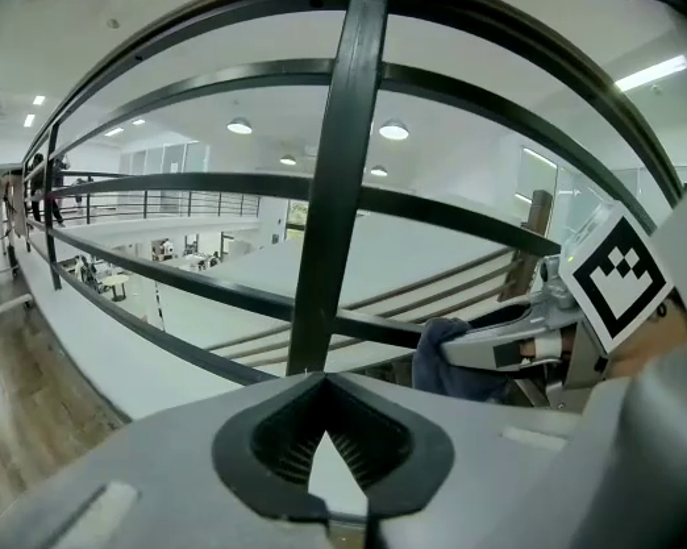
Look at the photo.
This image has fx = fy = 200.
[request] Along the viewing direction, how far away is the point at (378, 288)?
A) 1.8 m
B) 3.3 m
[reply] A)
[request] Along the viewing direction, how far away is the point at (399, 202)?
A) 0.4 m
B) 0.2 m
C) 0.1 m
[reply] B)
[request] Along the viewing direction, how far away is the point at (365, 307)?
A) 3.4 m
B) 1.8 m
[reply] B)
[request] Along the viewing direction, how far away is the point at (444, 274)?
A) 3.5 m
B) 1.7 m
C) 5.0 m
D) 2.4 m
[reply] B)
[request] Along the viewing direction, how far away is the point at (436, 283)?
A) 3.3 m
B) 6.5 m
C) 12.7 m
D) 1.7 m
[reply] D)
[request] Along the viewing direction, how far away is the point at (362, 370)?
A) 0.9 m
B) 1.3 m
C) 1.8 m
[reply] C)
